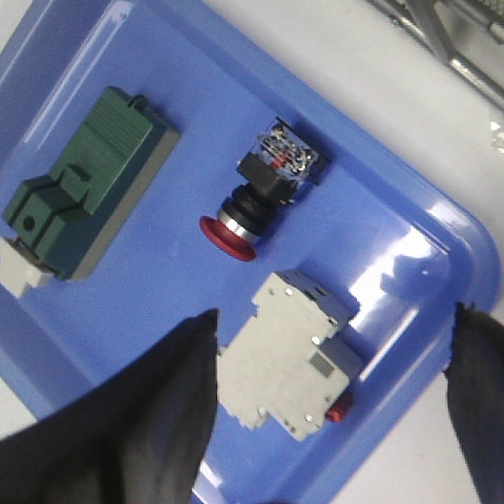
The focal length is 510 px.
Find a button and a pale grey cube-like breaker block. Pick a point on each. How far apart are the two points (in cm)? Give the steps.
Button: pixel (261, 190), depth ≈ 28.1 cm
Pale grey cube-like breaker block: pixel (292, 356), depth ≈ 26.8 cm
Difference in the image plane ≈ 8.9 cm
Depth difference = 28.1 - 26.8 = 1.3 cm
Distance = √(difference in the image plane² + depth difference²) = √(8.9² + 1.3²) = 9.0 cm
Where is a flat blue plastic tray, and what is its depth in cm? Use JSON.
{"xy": [434, 236], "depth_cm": 27.9}
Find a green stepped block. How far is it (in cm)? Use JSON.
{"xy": [83, 190], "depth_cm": 31.3}
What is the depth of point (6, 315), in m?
0.35
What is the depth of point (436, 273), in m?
0.28
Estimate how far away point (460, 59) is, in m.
0.27
